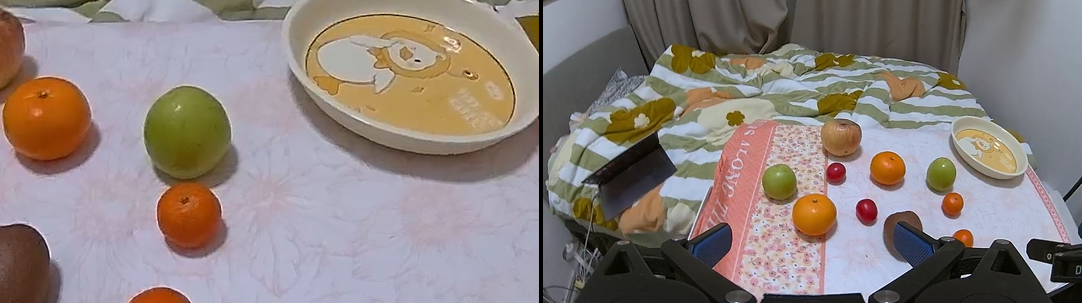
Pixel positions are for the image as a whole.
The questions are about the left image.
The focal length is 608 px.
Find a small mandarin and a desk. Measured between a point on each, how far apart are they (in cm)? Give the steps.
Small mandarin: pixel (190, 214), depth: about 32.6 cm
Desk: pixel (355, 290), depth: about 32.5 cm
Gap across the image: about 9.9 cm
Depth gap = 32.6 - 32.5 = 0.1 cm
Distance = sqrt(gap across the image^2 + depth gap^2) = sqrt(9.9^2 + 0.1^2) = 9.9 cm
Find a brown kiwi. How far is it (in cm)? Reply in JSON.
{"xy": [3, 279], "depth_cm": 28.5}
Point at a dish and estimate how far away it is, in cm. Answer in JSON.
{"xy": [417, 75], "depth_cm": 43.4}
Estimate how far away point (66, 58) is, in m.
0.456
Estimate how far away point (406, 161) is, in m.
0.386
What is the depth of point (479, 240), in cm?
34.5
